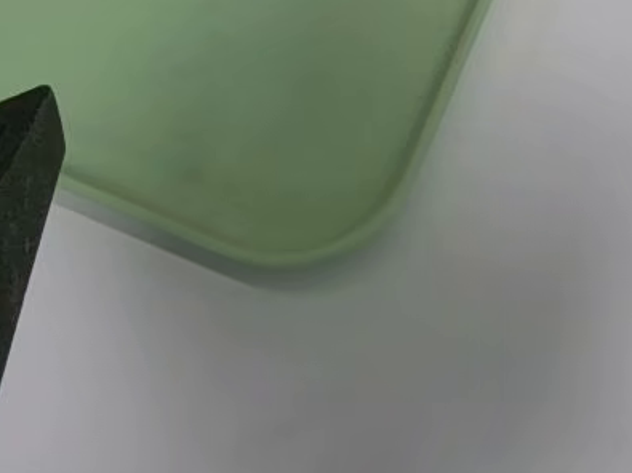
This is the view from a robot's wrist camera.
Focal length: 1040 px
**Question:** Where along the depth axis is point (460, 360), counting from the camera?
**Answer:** 249 millimeters

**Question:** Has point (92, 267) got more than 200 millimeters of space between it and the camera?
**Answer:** Yes

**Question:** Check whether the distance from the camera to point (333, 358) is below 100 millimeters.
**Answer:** No

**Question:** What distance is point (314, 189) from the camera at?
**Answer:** 263 millimeters

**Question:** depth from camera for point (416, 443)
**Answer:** 246 millimeters

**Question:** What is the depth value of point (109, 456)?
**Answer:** 255 millimeters

